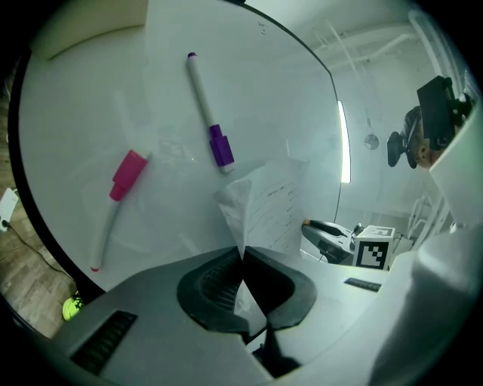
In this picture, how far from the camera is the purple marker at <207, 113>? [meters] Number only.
0.08
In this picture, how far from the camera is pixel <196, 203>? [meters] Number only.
0.10
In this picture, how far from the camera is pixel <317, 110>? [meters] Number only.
0.22
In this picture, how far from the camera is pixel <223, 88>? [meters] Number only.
0.09
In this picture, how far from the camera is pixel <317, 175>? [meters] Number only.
0.27
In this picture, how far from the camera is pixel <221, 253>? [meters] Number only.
0.09
